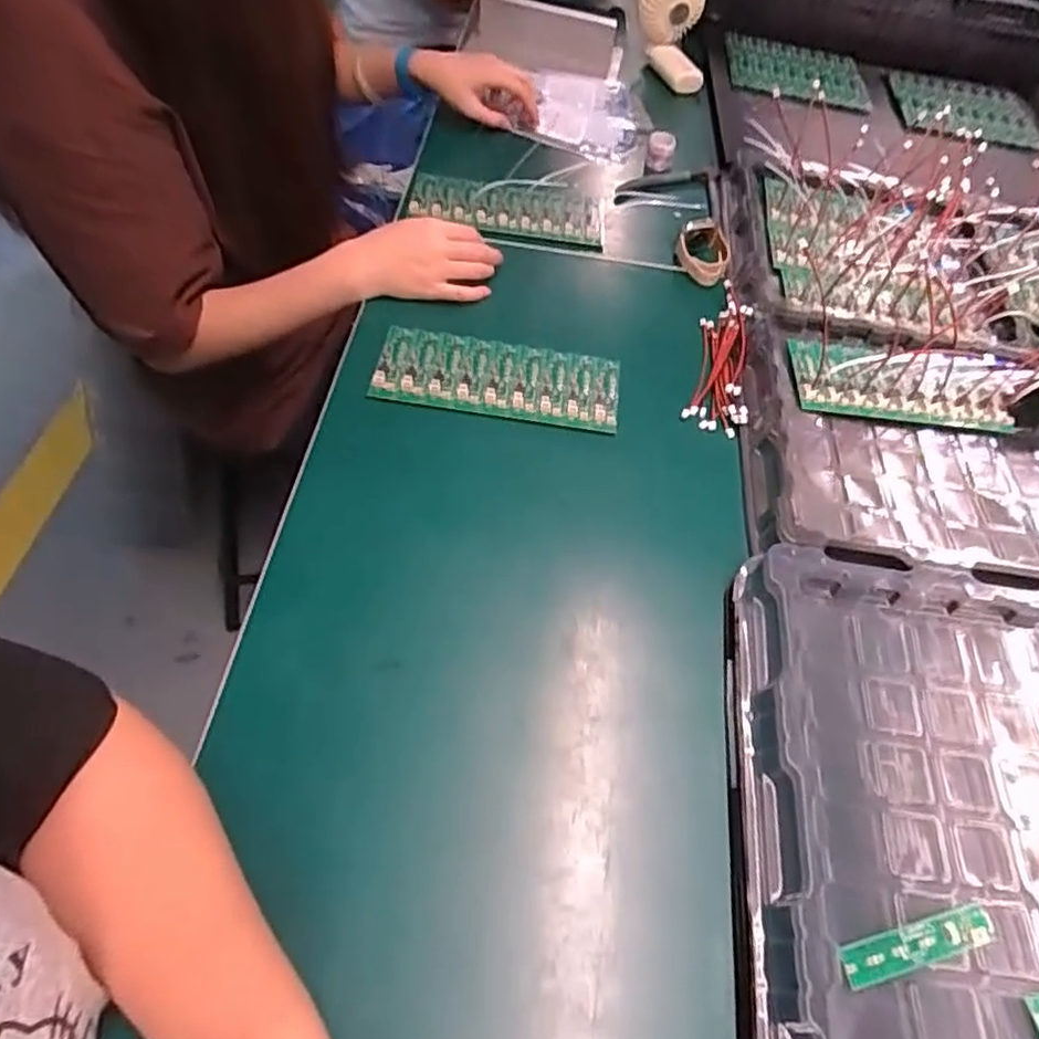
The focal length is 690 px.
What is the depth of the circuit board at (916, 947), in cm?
33.8
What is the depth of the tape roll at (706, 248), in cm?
67.8
